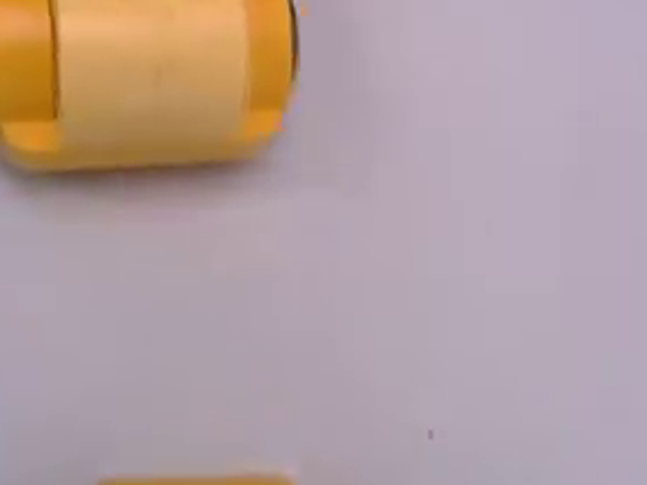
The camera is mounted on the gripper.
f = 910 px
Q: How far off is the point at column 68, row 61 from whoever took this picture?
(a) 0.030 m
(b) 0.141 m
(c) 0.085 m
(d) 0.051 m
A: (b)
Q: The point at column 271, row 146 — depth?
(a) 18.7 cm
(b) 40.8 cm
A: (a)
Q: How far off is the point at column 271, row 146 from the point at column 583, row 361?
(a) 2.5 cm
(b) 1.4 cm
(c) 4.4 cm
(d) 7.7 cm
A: (d)
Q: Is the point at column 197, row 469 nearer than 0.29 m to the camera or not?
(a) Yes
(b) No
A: (a)
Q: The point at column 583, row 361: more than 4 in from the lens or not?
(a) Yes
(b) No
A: (a)
